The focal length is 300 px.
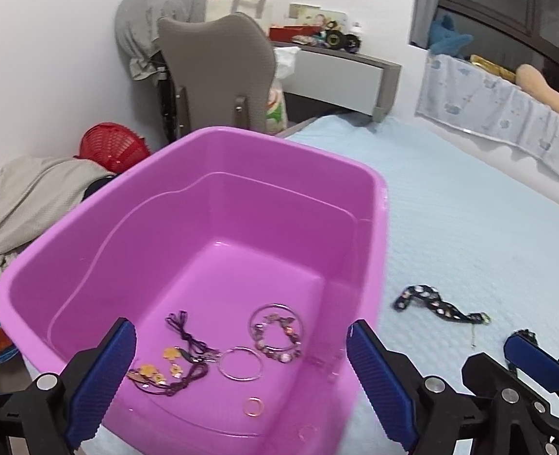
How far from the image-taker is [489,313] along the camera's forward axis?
43.2cm

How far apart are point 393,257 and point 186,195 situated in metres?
0.370

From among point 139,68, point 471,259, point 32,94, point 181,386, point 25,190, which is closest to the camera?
point 181,386

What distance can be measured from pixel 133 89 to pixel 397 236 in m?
1.247

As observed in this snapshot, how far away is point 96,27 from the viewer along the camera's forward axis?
0.822 m

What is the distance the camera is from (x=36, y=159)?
2.334 ft

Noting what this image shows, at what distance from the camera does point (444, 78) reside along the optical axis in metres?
1.079

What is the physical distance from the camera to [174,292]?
1.254ft

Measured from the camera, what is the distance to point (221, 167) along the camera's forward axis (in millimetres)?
411

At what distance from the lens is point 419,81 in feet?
3.780

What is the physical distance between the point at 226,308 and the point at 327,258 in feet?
0.525

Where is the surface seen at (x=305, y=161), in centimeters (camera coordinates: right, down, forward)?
(3.5, -8.5, 37.5)

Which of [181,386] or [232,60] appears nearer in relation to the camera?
[181,386]

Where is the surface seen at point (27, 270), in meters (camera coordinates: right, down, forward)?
(-0.186, 0.030, 0.161)

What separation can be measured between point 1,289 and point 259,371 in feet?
0.920

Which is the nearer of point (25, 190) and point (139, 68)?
point (25, 190)

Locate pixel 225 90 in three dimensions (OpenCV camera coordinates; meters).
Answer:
(-0.160, -0.434, 0.861)

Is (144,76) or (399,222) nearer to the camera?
(399,222)

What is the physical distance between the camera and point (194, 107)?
97.8 centimetres

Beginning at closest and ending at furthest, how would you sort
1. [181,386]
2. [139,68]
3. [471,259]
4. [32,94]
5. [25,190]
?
[181,386] → [471,259] → [25,190] → [32,94] → [139,68]

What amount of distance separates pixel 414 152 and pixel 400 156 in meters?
0.105

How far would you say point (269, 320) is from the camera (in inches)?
14.82

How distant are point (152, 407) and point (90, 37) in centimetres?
126.7
